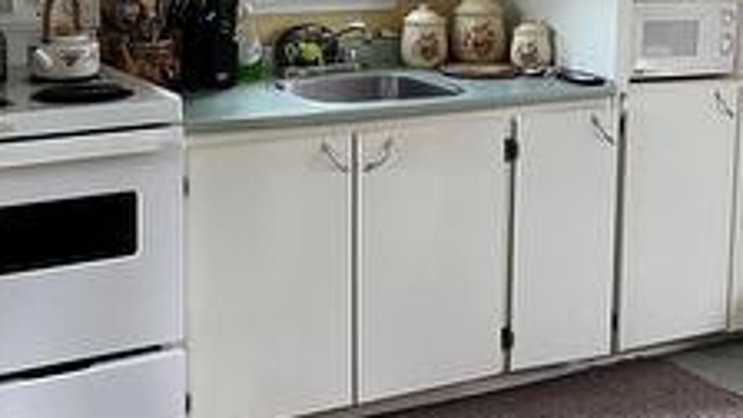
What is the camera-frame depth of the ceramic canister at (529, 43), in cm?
388.9
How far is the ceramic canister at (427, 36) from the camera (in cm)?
393.0
